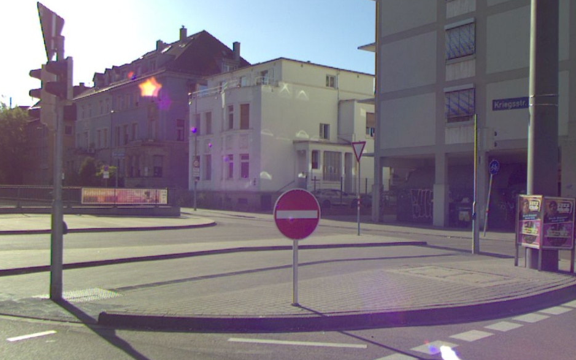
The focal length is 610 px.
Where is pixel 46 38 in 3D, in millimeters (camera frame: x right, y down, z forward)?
(-3320, -1871, 8218)

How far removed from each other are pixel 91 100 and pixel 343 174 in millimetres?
41052

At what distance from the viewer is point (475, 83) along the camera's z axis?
29587 millimetres

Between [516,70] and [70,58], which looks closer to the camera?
[70,58]

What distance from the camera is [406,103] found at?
3328 centimetres

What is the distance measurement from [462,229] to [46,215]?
18356 millimetres

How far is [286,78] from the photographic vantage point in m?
46.8

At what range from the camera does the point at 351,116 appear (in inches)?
1951

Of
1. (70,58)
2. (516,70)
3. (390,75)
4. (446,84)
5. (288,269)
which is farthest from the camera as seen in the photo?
(390,75)

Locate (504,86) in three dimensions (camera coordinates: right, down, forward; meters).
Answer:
(9.86, -4.11, 28.41)

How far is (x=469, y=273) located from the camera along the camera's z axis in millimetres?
9334

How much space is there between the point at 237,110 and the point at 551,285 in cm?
3934

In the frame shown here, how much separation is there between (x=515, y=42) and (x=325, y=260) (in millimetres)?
20337

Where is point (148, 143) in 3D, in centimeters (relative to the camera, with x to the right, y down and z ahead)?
(-1380, -349, 5923)

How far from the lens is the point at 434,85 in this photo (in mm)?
31707

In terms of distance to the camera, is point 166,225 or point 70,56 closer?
point 70,56

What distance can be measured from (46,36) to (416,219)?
2865cm

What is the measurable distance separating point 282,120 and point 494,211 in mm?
20030

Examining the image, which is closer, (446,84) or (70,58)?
(70,58)

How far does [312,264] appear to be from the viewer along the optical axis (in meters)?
11.2

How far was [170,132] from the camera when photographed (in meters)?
61.0

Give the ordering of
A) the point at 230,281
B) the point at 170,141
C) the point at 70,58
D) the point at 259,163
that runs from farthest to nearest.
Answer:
the point at 170,141, the point at 259,163, the point at 230,281, the point at 70,58

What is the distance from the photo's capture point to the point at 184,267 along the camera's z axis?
10849 millimetres
